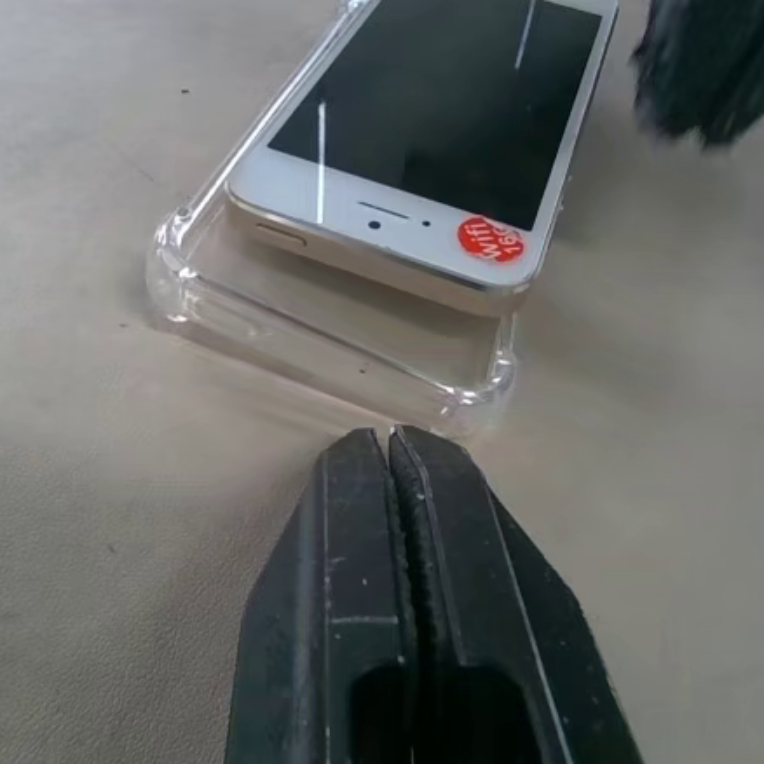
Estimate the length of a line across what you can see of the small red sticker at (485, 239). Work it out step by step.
Real span ≈ 1.1 cm
Endpoints: (457, 230), (522, 251)
Span in the image = √((522 - 457)² + (251 - 230)²) = 68 px
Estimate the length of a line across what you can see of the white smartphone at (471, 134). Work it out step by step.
Real span ≈ 5.2 cm
Endpoints: (303, 84), (567, 163)
Span in the image = √((567 - 303)² + (163 - 84)²) = 276 px
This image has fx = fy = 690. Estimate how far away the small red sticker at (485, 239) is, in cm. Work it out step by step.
Distance = focal length × real span / span in the image = 690 × 1.1 / 68 = 11.2 cm
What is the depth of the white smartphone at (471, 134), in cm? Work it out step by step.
Distance = focal length × real span / span in the image = 690 × 5.2 / 276 = 13.0 cm
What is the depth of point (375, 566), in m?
0.065
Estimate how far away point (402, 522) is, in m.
0.075
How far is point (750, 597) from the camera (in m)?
0.101
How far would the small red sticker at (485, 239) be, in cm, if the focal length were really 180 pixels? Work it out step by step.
Distance = focal length × real span / span in the image = 180 × 1.1 / 68 = 2.9 cm
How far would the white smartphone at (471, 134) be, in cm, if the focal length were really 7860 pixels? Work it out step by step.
Distance = focal length × real span / span in the image = 7860 × 5.2 / 276 = 148.1 cm
